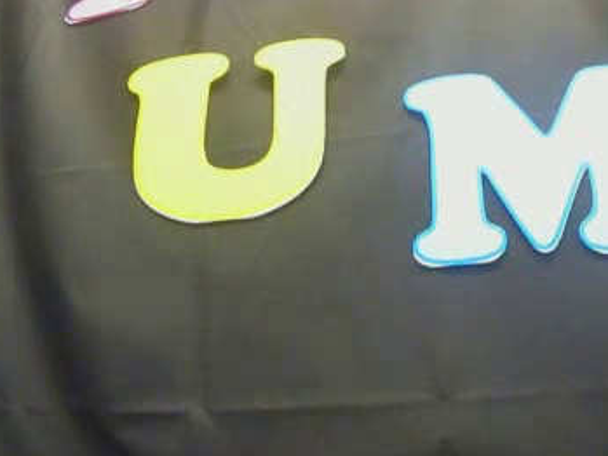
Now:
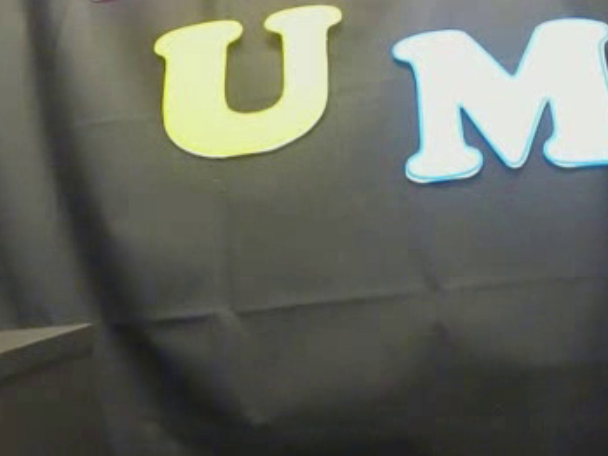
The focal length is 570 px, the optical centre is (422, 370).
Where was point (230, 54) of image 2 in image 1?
[213, 95]
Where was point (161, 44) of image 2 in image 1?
[136, 78]
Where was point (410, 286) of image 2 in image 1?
[414, 391]
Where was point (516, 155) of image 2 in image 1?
[547, 236]
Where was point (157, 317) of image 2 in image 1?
[121, 410]
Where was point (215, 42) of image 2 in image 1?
[197, 79]
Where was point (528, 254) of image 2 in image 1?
[556, 357]
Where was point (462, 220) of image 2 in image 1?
[479, 314]
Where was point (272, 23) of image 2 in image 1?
[264, 58]
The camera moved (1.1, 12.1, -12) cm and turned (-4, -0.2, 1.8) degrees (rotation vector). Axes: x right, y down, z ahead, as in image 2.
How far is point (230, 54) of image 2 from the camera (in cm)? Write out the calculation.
In image 1: (213, 95)
Lens distortion: too large to triangulate
Depth ≈ 79.2 cm
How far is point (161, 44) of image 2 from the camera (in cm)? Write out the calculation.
In image 1: (136, 78)
Lens distortion: too large to triangulate
Depth ≈ 77.9 cm
